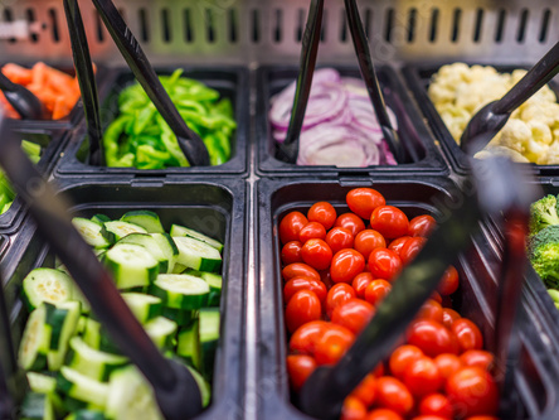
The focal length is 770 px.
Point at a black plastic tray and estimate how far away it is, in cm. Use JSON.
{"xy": [108, 112], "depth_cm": 74.5}
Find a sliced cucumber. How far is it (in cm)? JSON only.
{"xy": [208, 338], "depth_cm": 44.8}
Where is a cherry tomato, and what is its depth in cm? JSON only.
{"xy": [472, 392], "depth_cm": 40.1}
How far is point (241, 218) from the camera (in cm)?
53.6
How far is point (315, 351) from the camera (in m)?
0.435
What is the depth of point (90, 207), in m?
0.589
